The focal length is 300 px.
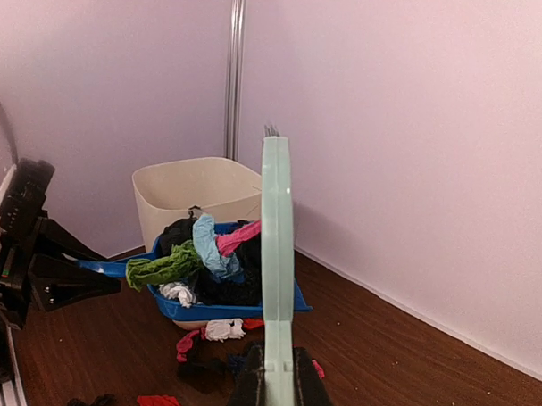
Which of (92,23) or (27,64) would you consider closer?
(27,64)

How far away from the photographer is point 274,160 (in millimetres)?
102

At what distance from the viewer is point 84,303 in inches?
21.05

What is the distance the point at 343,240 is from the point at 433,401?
16.75 inches

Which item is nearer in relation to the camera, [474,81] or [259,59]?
[474,81]

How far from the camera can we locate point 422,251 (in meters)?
0.57

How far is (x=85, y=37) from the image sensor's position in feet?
1.64

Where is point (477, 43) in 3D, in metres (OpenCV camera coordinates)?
(0.360, -0.278, 0.392)

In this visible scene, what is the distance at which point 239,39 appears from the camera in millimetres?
779

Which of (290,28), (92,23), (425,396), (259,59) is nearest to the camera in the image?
(425,396)

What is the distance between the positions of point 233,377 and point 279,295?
1.442ft

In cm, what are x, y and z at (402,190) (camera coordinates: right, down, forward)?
(26.8, -2.5, 58.1)

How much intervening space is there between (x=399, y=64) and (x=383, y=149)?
17.8 cm

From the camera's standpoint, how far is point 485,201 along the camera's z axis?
45.8cm

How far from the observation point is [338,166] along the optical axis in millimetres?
678

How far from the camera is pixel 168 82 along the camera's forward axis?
27.56 inches

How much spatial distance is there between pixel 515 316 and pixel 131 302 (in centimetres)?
78.6

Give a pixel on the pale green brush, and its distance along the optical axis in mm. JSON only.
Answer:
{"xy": [277, 256], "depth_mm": 88}
